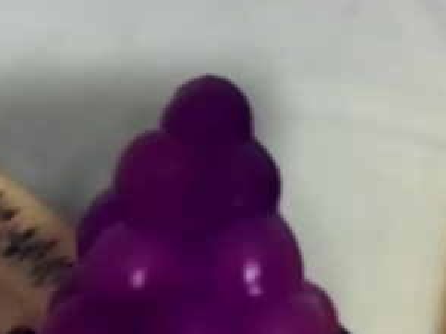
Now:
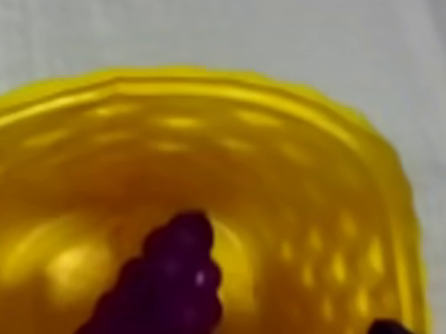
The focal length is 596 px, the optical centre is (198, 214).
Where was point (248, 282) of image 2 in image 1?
out of view
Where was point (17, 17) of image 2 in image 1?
out of view
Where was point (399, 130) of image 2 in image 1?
out of view
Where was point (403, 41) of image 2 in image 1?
out of view
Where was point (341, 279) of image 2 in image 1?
out of view
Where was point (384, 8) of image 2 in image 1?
out of view
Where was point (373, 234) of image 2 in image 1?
out of view
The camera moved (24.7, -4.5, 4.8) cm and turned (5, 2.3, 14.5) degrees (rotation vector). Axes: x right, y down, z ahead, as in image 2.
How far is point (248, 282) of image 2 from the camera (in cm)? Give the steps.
Same point in image 1: out of view, so can't triangulate
Depth by eye ~ 27.2 cm
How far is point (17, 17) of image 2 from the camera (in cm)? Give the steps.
Same point in image 1: out of view, so can't triangulate
Depth by eye ~ 28.5 cm
